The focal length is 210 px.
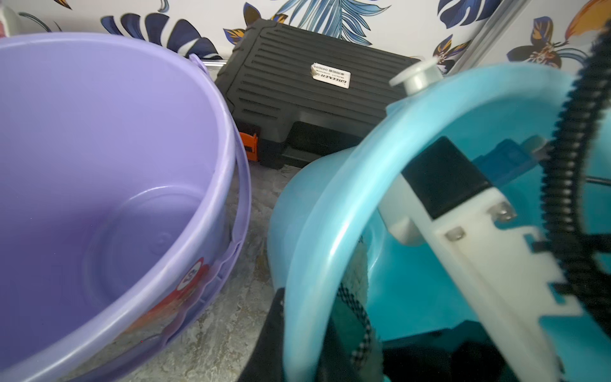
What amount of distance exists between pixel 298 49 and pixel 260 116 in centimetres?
15.9

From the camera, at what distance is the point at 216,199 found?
0.114 metres

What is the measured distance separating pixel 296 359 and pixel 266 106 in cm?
27.5

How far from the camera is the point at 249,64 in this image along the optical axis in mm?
323

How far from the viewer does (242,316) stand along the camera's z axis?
235 mm

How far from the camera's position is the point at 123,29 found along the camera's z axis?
1.312ft

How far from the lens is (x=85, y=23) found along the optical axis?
38.2 cm

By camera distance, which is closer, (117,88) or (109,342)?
(109,342)

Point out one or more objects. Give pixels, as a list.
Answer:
- cloth [356,274]

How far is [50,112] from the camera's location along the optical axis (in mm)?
178

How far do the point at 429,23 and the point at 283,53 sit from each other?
374 millimetres

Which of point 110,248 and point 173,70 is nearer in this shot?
point 173,70

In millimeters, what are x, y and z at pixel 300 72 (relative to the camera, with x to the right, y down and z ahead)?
(-1, -159, 335)

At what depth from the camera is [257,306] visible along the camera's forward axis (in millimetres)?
241

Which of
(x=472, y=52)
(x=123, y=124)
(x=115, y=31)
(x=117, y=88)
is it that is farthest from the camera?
(x=472, y=52)

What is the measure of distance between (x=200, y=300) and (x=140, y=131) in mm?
166

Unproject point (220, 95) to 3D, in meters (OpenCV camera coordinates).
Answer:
(-0.056, -0.055, 0.148)

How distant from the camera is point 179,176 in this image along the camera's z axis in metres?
0.274
